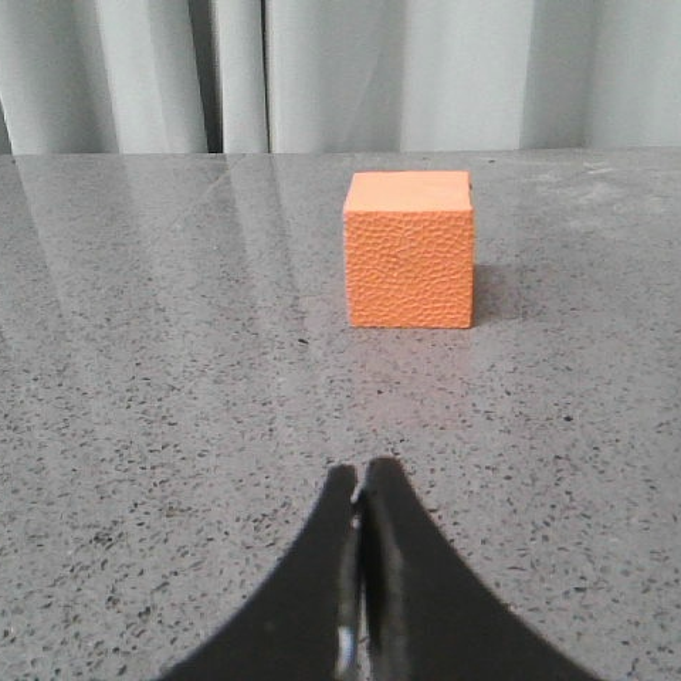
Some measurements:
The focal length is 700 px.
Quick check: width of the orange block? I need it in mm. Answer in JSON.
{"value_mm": 58}
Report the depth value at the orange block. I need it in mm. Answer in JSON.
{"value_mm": 311}
